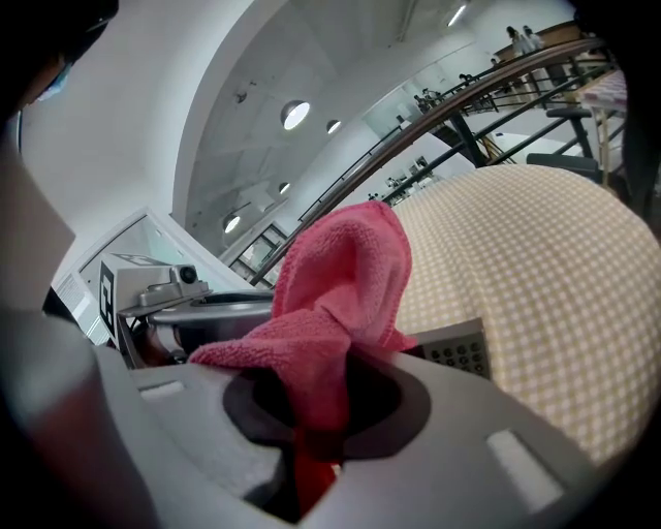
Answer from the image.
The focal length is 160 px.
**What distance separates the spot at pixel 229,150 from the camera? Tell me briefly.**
The distance between the lens and the spot at pixel 229,150 is 3.05 m.

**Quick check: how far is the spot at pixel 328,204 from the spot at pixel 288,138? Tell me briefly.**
distance from the spot at pixel 328,204 to the spot at pixel 288,138 is roughly 5.37 m

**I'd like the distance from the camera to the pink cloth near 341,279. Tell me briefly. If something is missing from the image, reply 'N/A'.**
Measured from the camera, the pink cloth near 341,279 is 0.08 m away.

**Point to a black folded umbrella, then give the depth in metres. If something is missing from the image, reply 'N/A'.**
N/A

